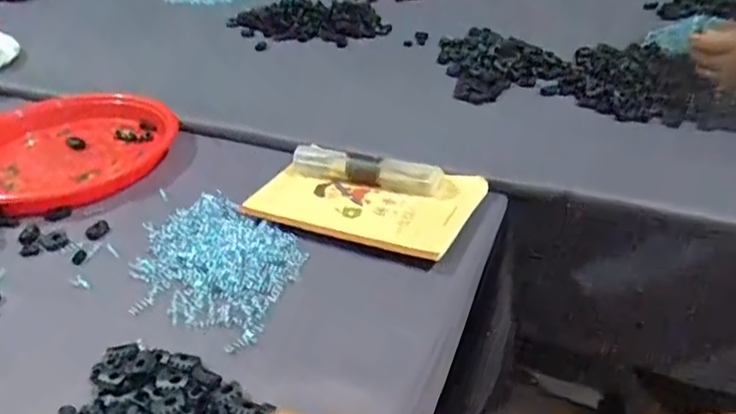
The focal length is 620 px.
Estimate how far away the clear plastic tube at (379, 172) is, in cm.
63.5
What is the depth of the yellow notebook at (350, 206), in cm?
61.9
